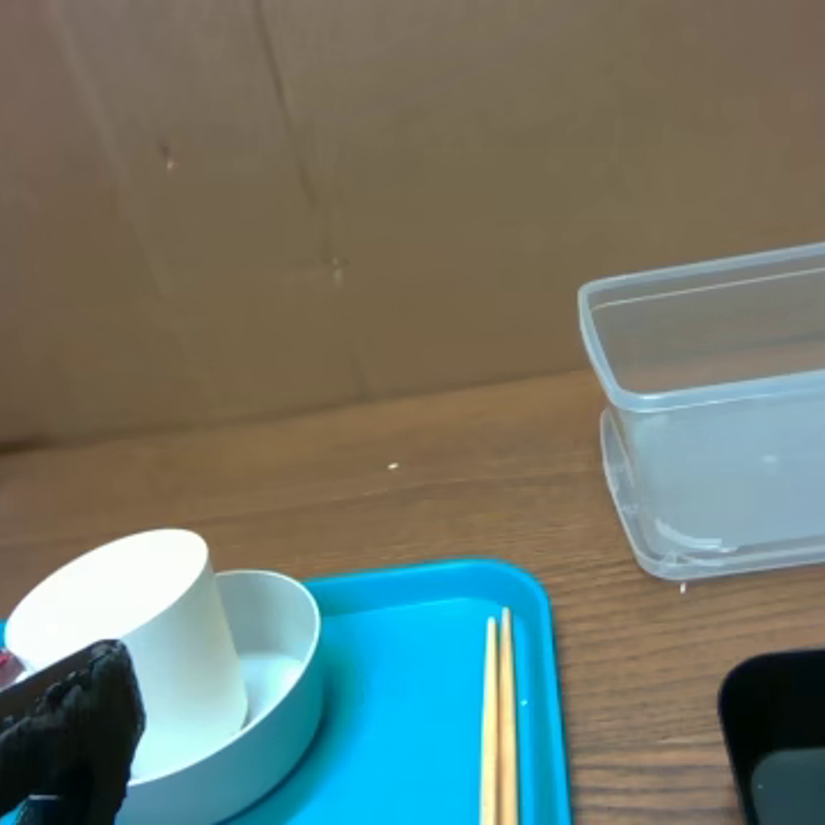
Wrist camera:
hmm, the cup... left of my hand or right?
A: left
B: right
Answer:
A
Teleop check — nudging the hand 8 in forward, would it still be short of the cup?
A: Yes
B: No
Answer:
B
